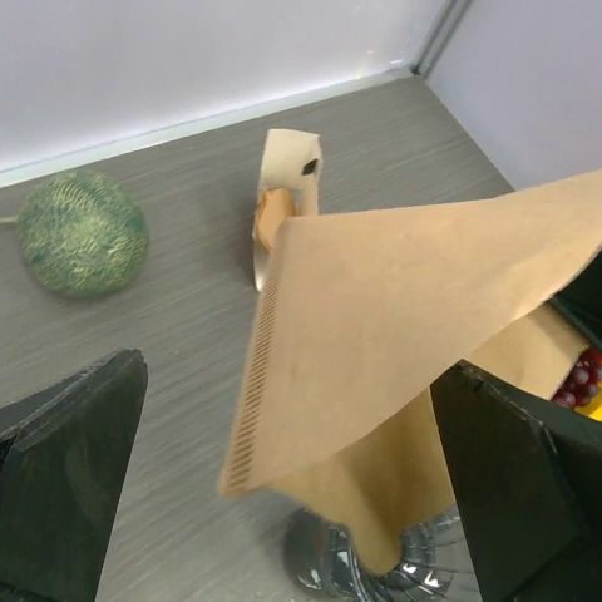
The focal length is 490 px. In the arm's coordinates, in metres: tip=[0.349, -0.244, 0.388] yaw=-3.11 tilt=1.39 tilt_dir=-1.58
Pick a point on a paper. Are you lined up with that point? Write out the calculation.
Paper: at (376, 300)
Spot straight below the gripper: (287, 363)
Error right in the picture ~ 0.008 m
Error up in the picture ~ -0.004 m
Picture right, in the arm's axes = (cos(yaw), sin(yaw)) = (cos(-3.11), sin(-3.11)) = (-1.000, -0.032)
Picture up, in the arm's axes = (-sin(yaw), cos(yaw)) = (0.032, -1.000)
Move = error right * picture right + error up * picture up = 0.008 * (-1.000, -0.032) + (-0.004) * (0.032, -1.000) = (-0.008, 0.004) m
Goal = tip + move = (0.349, -0.244) + (-0.008, 0.004) = (0.341, -0.240) m
Distance to move = sqrt((-0.008)**2 + 0.004**2) = 0.009 m
Lined up (within 0.02 m)? 0.009 < 0.02, so yes
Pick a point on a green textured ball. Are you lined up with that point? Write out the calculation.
Green textured ball: at (84, 237)
Spot straight below the gripper: (287, 363)
Error right in the picture ~ -0.128 m
Error up in the picture ~ 0.207 m
Picture right, in the arm's axes = (cos(yaw), sin(yaw)) = (cos(-3.11), sin(-3.11)) = (-1.000, -0.032)
Picture up, in the arm's axes = (-sin(yaw), cos(yaw)) = (0.032, -1.000)
Move = error right * picture right + error up * picture up = -0.128 * (-1.000, -0.032) + 0.207 * (0.032, -1.000) = (0.135, -0.203) m
Goal = tip + move = (0.349, -0.244) + (0.135, -0.203) = (0.484, -0.447) m
Distance to move = sqrt(0.135**2 + (-0.203)**2) = 0.244 m
Lined up (within 0.02 m)? 0.244 >= 0.02, so no
